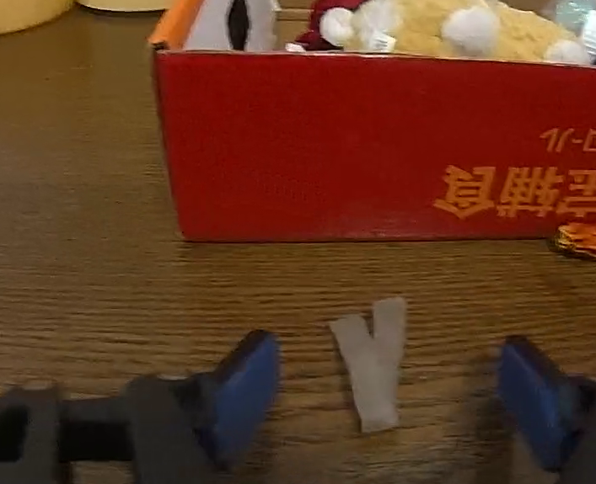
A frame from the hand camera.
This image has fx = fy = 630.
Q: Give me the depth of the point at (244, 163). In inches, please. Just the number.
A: 7.5
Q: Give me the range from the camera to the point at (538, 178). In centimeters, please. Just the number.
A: 19.2
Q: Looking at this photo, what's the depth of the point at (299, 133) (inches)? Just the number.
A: 7.2
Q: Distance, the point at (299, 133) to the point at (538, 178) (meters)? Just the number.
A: 0.078
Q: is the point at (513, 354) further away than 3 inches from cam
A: yes
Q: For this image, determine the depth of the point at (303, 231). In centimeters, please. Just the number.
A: 20.9
